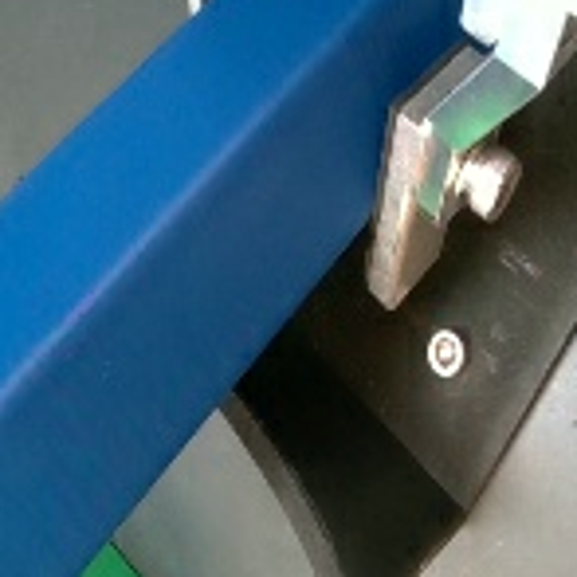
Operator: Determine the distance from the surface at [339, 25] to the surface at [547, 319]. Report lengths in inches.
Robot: 3.1 inches
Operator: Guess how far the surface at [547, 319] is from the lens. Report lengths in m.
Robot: 0.156 metres
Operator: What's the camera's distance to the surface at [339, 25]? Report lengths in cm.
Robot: 12.0 centimetres
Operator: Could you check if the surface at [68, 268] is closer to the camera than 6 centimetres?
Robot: no
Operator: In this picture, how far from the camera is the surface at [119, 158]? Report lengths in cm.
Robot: 11.0 centimetres
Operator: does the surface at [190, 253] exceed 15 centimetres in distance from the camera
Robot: no
